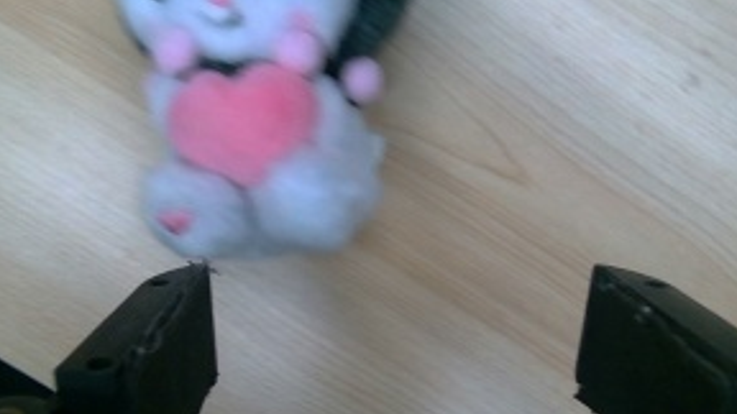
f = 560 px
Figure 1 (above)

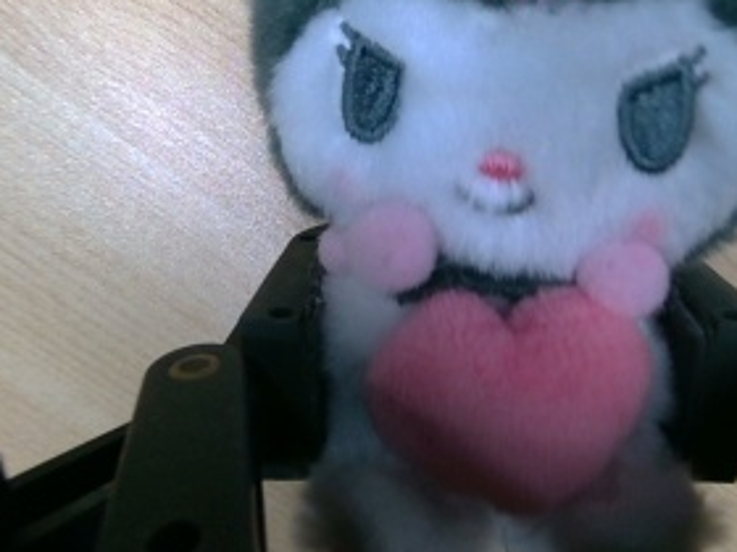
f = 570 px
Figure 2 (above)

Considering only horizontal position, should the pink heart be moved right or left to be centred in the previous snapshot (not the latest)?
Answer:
Right
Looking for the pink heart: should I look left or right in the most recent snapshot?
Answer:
Right
